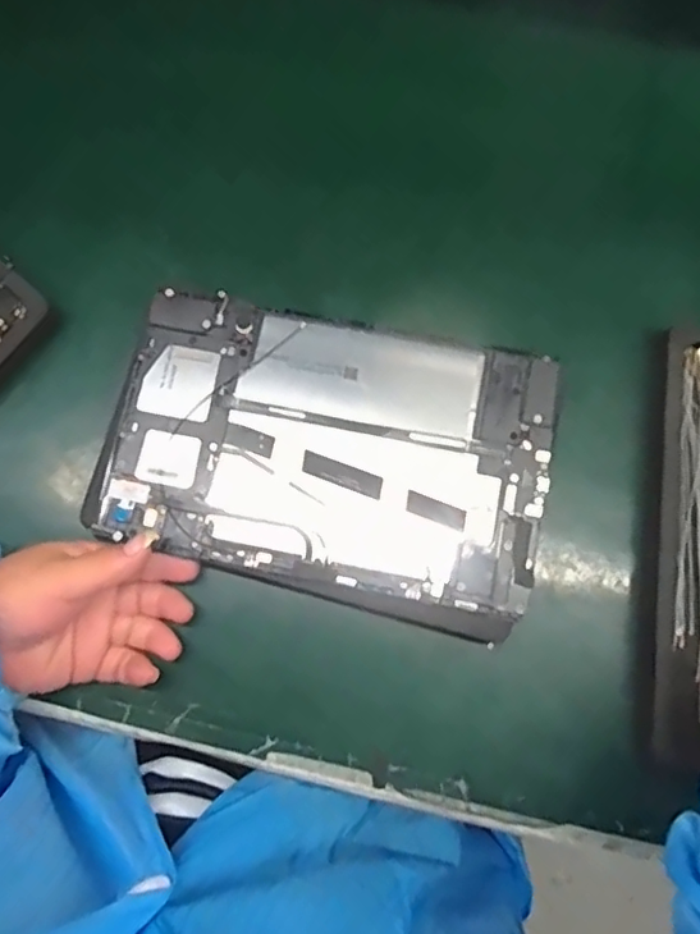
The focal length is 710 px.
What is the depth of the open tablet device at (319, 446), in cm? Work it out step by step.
Edges: (120, 391), (545, 510)
Real size ≈ 24.7 cm
Apparent size = √((545 − 120)² + (510 − 391)²) = 441 px
Depth = focal length × real size ÷ apparent size = 710 × 24.7 ÷ 441 = 39.8 cm
